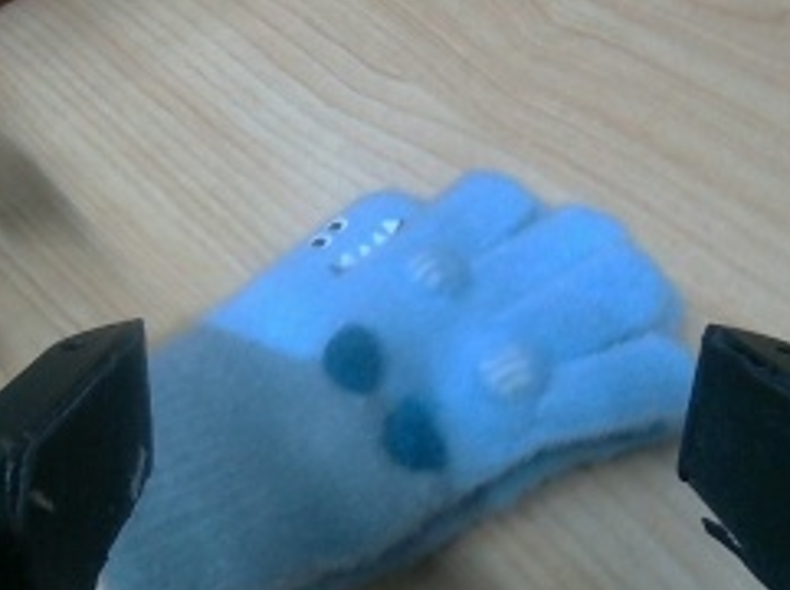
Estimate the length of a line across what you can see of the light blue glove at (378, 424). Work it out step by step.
Physical size ≈ 7.2 cm
Endpoints: (289, 254), (439, 541)
Size in pixels = √((439 − 289)² + (541 − 254)²) = 324 px
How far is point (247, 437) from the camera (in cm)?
13.2
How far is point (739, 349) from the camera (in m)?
0.087
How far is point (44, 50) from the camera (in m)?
0.237
